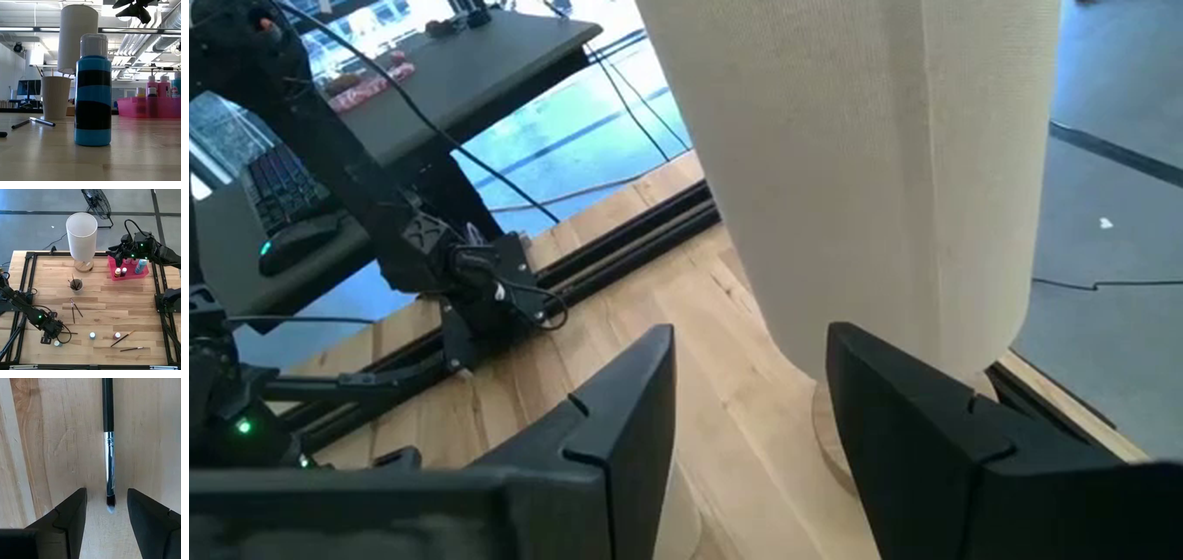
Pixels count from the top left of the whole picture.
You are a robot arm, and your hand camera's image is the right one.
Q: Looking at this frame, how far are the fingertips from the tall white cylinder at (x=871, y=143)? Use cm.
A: 10.2 cm.
